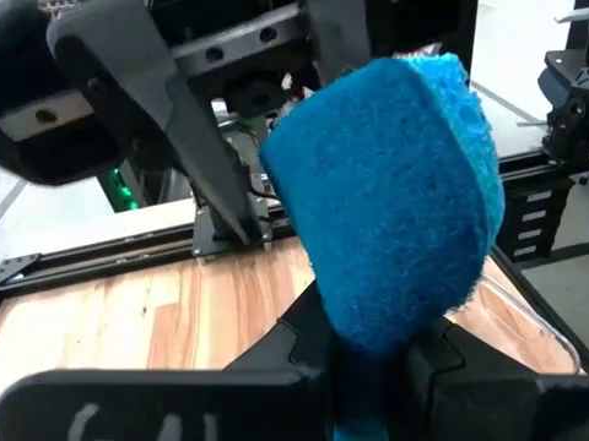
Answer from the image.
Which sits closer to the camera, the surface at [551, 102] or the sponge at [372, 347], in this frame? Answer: The sponge at [372, 347], by the look of it.
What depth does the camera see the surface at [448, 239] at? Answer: That's 2.6 inches.
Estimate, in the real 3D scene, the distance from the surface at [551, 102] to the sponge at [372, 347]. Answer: I'd say 83.7 inches.
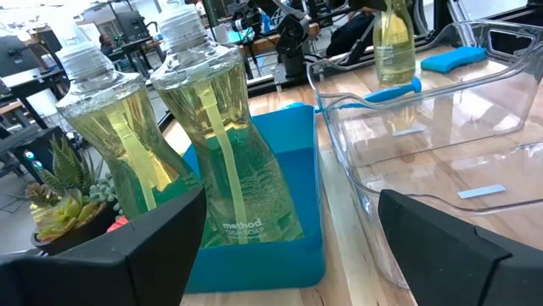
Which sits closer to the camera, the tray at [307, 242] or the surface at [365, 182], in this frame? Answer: The tray at [307, 242], by the look of it.
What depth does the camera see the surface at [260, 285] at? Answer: That's 9.9 inches.
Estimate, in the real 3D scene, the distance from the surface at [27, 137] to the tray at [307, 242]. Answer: I'd say 158.6 inches.
